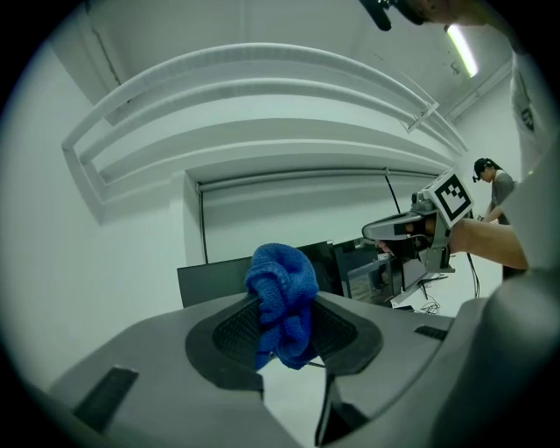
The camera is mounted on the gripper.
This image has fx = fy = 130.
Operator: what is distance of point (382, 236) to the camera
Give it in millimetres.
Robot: 199 mm, roughly.
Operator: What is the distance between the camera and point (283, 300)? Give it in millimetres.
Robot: It's 94 mm away.
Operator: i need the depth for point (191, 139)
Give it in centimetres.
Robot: I'd say 68 cm.
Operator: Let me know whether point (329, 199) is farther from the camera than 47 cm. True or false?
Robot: true
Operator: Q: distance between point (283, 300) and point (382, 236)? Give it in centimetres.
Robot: 21 cm or so.
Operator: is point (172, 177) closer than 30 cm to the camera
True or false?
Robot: false
